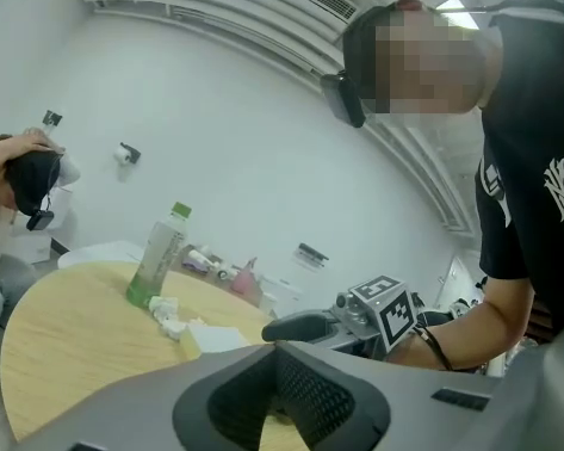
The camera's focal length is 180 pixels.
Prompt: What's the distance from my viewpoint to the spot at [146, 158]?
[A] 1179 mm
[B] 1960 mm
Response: [A] 1179 mm

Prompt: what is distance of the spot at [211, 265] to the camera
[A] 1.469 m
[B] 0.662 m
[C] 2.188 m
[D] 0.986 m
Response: [D] 0.986 m

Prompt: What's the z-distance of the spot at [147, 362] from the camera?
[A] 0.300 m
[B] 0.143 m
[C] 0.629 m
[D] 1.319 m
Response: [B] 0.143 m

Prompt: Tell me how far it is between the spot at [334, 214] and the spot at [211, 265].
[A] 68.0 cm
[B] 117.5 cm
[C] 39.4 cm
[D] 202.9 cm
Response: [B] 117.5 cm

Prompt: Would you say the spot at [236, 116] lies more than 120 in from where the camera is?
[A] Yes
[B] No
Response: [B] No

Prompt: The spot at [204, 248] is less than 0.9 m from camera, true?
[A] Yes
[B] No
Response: [B] No

